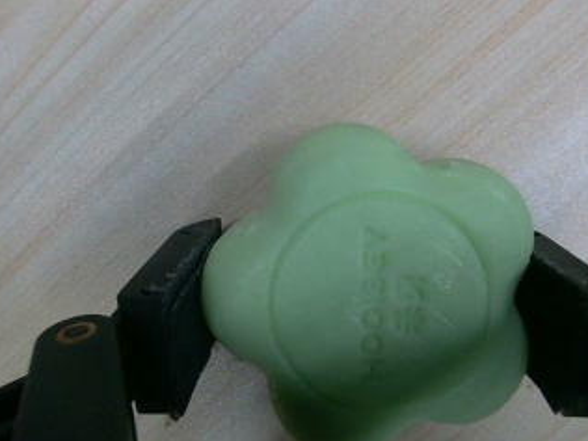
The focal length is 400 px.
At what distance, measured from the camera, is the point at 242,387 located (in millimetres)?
108

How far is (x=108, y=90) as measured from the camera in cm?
10.6

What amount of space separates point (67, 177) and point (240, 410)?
0.08 metres

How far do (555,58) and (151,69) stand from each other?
0.10 m

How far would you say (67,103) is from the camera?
0.349 feet

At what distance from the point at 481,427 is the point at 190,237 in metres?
0.09

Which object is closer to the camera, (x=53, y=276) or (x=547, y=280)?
(x=547, y=280)

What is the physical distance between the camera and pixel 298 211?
0.223 ft

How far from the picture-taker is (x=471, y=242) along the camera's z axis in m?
0.07

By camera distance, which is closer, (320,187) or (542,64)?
(320,187)

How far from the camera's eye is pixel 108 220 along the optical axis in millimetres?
108

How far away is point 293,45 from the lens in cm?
10.2

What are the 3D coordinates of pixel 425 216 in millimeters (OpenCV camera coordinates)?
(22, -1, 66)

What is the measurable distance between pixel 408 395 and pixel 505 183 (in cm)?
4.2

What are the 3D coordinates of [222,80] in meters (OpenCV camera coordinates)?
(-0.018, -0.036, 0.104)

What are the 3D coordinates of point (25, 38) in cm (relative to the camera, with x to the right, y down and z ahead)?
(-6.8, -4.7, 10.6)

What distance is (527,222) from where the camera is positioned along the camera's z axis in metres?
0.07

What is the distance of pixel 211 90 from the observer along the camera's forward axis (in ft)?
0.34

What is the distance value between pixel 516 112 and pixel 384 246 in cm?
6.3

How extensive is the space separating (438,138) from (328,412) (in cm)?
7.0

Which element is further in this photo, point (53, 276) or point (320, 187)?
point (53, 276)
